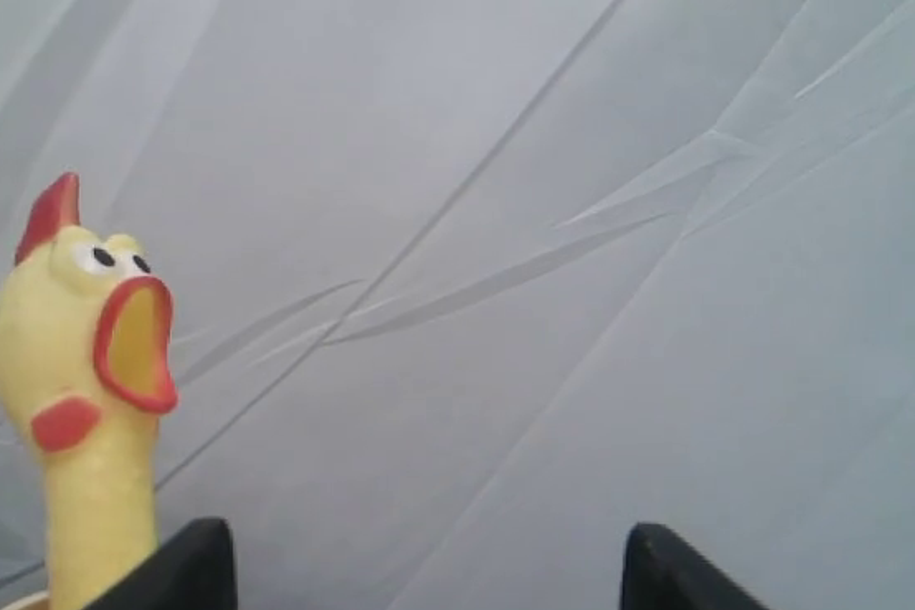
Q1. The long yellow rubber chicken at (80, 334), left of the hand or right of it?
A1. Left.

